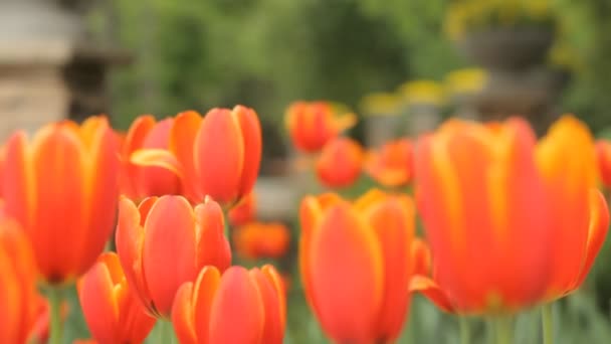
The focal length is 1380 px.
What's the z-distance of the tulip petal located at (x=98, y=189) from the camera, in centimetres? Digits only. 52.9
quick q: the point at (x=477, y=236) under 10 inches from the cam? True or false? false
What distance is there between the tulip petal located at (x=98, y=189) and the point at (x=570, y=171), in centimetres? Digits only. 17.7
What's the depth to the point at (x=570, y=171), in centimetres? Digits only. 50.5
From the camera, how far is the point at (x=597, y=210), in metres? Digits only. 0.553
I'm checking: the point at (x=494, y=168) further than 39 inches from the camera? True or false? false
